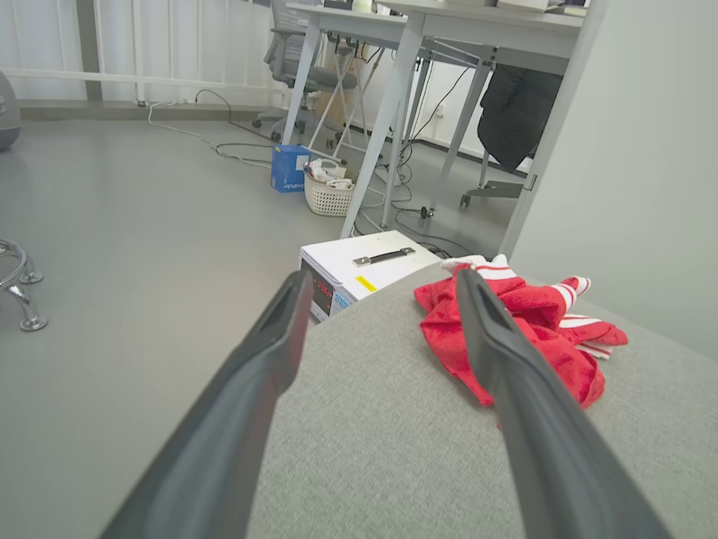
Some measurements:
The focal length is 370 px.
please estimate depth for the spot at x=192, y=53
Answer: 249.8 centimeters.
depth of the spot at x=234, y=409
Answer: 6.8 centimeters.
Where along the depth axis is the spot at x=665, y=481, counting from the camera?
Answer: 26.0 centimeters.
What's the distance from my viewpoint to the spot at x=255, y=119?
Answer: 286.9 centimeters.
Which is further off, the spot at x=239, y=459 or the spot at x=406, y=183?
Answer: The spot at x=406, y=183.
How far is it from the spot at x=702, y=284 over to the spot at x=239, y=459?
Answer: 79.3 centimeters.
